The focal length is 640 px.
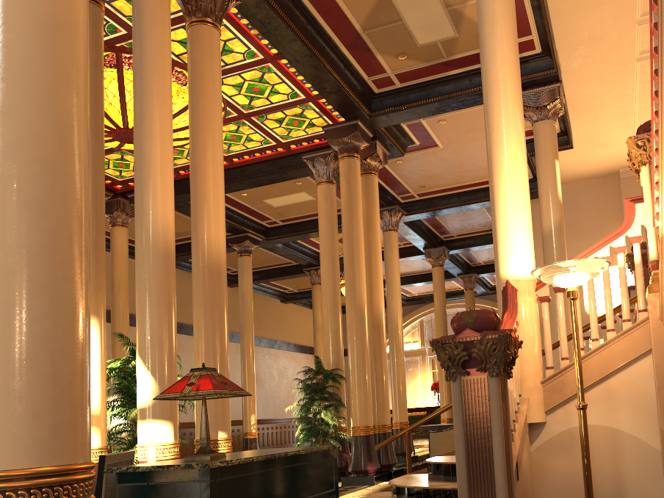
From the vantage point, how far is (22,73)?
193cm

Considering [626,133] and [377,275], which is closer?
[377,275]

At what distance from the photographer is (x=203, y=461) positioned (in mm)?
2704

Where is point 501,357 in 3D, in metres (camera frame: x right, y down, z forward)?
(0.96, 0.60, 3.50)

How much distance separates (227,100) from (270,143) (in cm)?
168

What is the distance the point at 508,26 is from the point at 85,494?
546cm

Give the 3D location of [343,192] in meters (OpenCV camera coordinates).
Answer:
(0.19, -0.92, 10.87)

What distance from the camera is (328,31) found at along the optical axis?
913cm

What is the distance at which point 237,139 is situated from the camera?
481 inches

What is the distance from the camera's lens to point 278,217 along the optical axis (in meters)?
16.5

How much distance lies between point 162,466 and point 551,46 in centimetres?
829

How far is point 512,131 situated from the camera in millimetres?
5708

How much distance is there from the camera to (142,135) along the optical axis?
20.9 ft

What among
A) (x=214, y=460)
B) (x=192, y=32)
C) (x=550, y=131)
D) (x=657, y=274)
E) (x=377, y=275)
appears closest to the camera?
(x=214, y=460)

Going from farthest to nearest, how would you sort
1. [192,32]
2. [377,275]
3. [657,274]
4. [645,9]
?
1. [377,275]
2. [645,9]
3. [192,32]
4. [657,274]

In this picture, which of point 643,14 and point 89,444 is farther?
point 643,14

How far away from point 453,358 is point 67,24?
247 cm

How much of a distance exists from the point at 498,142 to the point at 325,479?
138 inches

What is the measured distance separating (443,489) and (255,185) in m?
10.0

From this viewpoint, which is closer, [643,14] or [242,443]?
[643,14]

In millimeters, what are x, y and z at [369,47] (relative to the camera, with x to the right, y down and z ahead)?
(518, -2782, 9534)

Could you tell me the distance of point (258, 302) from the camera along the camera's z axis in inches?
951

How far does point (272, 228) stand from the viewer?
17191 mm
